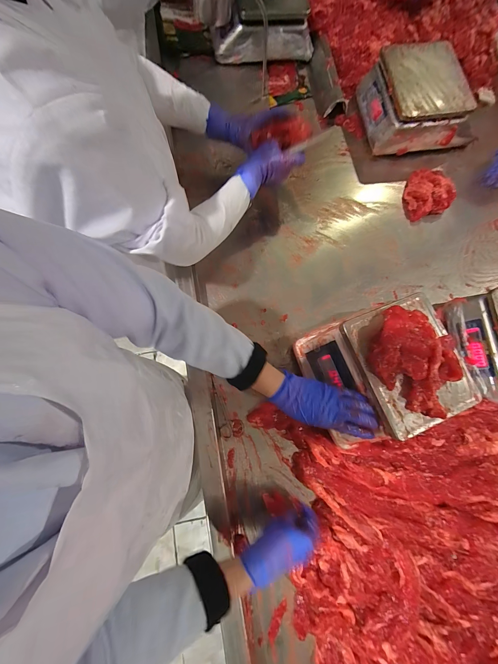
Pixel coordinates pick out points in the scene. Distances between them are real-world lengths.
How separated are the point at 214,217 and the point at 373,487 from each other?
1.896ft

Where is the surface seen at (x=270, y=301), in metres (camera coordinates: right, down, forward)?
(0.049, -0.070, 0.610)

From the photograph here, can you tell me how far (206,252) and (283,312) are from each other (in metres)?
0.215

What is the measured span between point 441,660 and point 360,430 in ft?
1.272

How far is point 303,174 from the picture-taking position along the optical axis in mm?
693

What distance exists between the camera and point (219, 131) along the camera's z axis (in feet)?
1.971

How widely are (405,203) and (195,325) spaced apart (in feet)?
2.161

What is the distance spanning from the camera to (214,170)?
69.9cm

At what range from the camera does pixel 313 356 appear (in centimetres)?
51.8

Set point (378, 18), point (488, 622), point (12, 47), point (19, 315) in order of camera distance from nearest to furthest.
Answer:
point (19, 315) → point (12, 47) → point (488, 622) → point (378, 18)

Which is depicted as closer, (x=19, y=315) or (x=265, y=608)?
(x=19, y=315)

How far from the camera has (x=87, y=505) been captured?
16.7 cm

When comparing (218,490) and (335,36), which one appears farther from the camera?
(335,36)

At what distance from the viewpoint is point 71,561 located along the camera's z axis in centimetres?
15.9

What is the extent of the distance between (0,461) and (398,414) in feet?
1.547

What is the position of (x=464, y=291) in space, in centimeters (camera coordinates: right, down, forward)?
(52.4, -9.9, 64.8)

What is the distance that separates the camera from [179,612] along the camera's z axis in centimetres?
32.5

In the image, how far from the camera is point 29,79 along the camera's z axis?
25.3cm

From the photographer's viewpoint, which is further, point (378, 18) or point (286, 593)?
point (378, 18)

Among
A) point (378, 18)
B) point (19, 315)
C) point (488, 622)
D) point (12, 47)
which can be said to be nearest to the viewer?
point (19, 315)

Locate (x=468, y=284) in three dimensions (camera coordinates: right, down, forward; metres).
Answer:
(0.535, -0.117, 0.651)

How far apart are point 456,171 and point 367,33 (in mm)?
442

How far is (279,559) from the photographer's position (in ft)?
1.272
